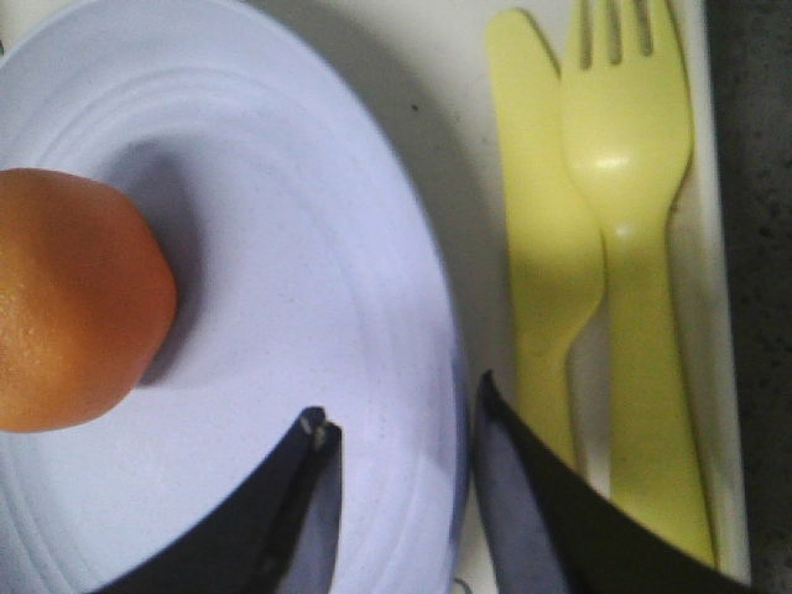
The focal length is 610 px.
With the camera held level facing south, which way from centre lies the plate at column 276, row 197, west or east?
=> east
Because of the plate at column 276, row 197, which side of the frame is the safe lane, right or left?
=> right
